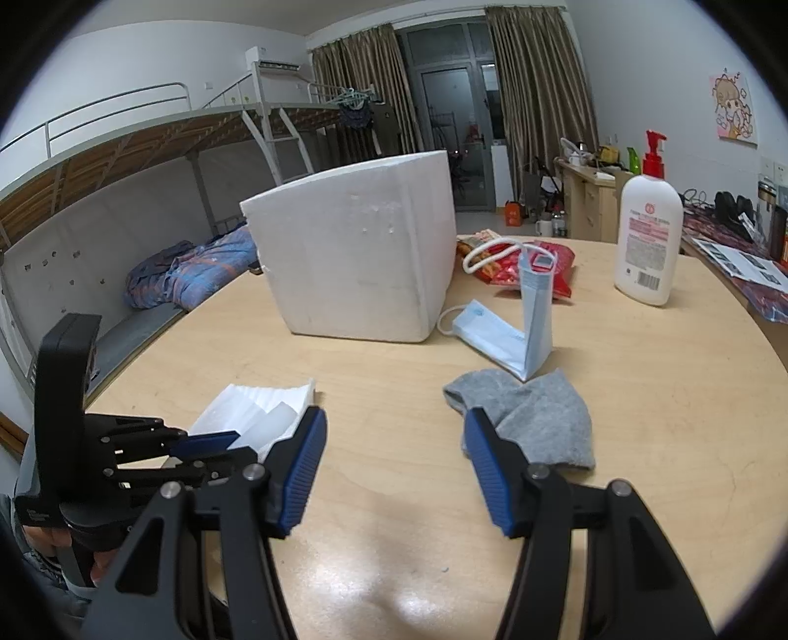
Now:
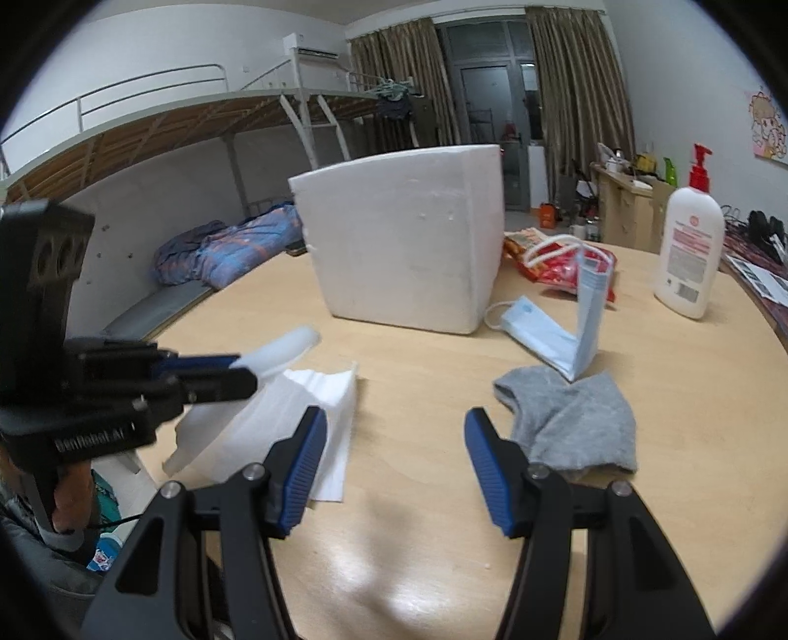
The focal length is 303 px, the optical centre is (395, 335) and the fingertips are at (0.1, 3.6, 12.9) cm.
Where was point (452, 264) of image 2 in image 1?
[398, 276]
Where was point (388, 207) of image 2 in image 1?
[333, 225]
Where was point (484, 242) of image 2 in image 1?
[432, 251]
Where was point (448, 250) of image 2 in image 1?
[392, 263]
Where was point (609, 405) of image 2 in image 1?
[562, 403]
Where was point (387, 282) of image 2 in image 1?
[338, 298]
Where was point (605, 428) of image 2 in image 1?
[557, 428]
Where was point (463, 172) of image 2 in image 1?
[400, 185]
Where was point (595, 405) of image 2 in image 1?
[547, 405]
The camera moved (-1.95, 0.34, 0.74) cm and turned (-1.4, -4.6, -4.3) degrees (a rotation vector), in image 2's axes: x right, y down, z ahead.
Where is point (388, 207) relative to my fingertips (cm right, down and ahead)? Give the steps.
Match in image 1: (333, 225)
Lens distortion: too large to triangulate
Depth ≈ 22.4 cm
Right of the camera ≈ -0.5 cm
Down from the camera ≈ -10.1 cm
From the fingertips = (right, down, depth) - fingertips = (-0.5, -10.1, 22.4) - (0.1, 3.6, 12.9) = (-0.6, -13.7, 9.5) cm
Between the fingers? no
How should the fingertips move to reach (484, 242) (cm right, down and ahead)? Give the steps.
Match in image 1: (432, 251)
Lens distortion: too large to triangulate
Depth ≈ 24.8 cm
Right of the camera ≈ 7.8 cm
Down from the camera ≈ -8.1 cm
From the fingertips = (right, down, depth) - fingertips = (7.8, -8.1, 24.8) - (0.1, 3.6, 12.9) = (7.7, -11.7, 11.9) cm
Between the fingers? no
